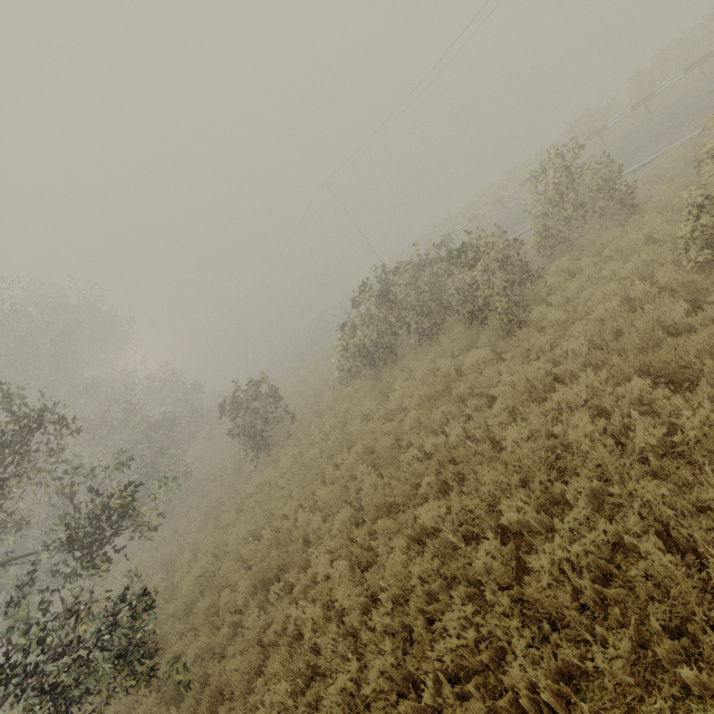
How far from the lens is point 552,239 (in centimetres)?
1146

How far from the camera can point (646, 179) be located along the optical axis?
1118 centimetres

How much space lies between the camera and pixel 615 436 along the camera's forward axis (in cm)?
550

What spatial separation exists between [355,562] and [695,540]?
17.5 ft

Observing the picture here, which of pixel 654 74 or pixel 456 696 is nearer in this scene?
pixel 456 696

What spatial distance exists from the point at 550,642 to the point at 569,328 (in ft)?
21.9

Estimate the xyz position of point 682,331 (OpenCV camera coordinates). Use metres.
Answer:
(5.59, -0.43, 6.14)

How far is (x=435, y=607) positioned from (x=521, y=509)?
1.90 meters

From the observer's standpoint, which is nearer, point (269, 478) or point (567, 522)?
point (567, 522)

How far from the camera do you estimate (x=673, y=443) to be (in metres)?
4.83

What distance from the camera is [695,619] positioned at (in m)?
3.33

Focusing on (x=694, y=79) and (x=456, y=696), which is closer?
(x=456, y=696)

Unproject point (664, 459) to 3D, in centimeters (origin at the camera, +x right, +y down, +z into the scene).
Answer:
(395, 131, 459)

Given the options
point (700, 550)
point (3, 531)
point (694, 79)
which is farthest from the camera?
point (694, 79)

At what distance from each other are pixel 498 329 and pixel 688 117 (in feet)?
38.5

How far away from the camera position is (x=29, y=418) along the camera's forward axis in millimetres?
7102

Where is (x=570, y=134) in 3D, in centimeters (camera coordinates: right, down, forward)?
(1378, -1436, 2303)

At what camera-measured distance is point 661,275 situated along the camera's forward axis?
263 inches

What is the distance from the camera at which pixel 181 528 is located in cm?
1692

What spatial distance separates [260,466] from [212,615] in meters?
6.67

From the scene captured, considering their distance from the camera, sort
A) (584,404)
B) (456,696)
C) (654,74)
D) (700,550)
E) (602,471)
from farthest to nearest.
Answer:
(654,74) → (584,404) → (602,471) → (456,696) → (700,550)

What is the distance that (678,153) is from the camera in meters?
10.3
